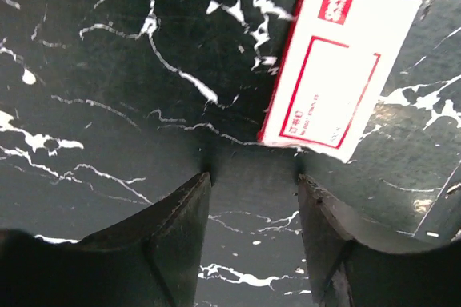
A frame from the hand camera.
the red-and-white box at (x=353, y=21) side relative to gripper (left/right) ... Right
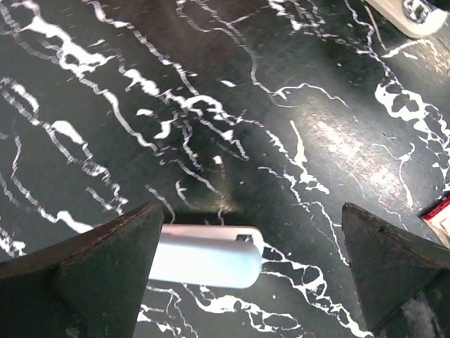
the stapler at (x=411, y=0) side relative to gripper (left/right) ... Right
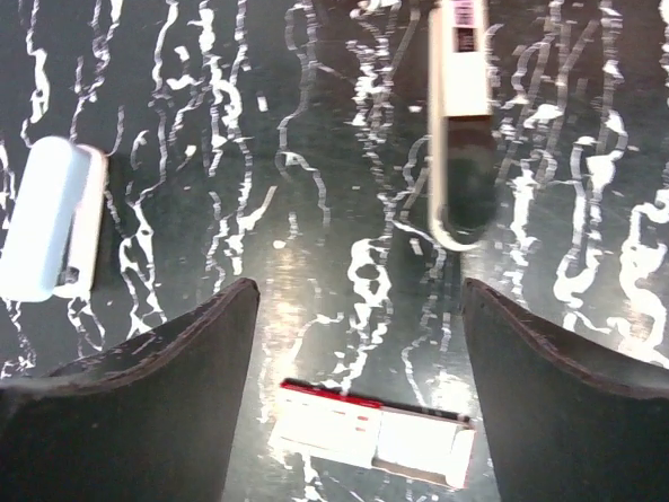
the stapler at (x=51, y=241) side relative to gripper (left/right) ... Left
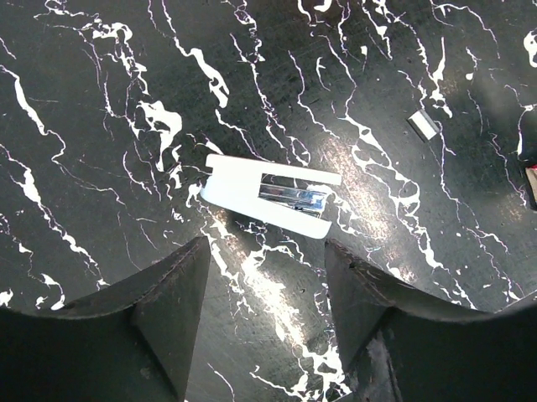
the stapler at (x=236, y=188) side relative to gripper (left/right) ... Left
